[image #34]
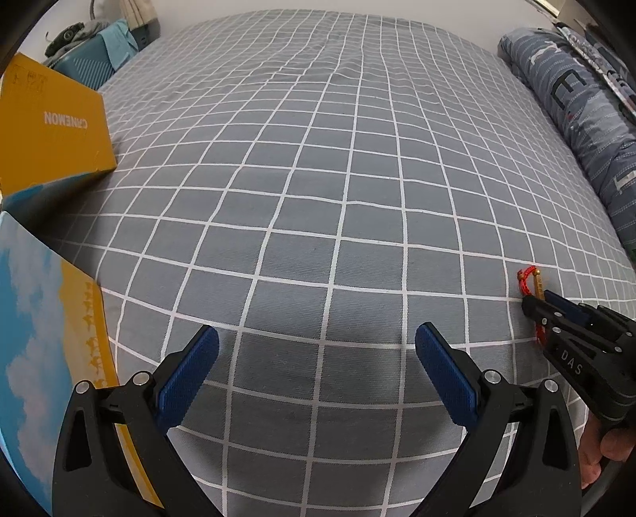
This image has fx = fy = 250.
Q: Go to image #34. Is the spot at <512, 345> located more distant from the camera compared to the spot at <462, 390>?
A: yes
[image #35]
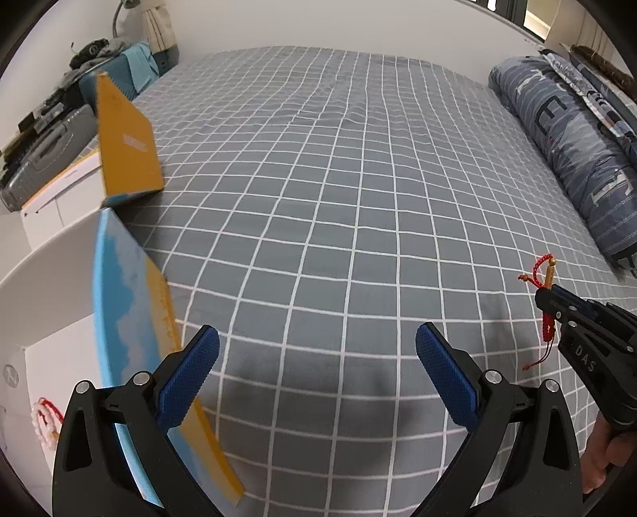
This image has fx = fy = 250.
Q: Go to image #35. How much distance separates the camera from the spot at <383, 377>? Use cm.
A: 18.6
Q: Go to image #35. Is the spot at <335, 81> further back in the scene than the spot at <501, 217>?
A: yes
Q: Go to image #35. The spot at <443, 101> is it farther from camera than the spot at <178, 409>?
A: yes
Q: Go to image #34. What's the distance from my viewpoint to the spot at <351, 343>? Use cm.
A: 13.8
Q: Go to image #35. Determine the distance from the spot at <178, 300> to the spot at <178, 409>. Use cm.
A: 17.9
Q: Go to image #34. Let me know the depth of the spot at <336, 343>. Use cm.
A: 13.9
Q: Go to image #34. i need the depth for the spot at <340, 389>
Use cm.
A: 12.5
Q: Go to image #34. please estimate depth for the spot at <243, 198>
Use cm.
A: 19.1
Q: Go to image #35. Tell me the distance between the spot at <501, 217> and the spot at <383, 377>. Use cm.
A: 32.0
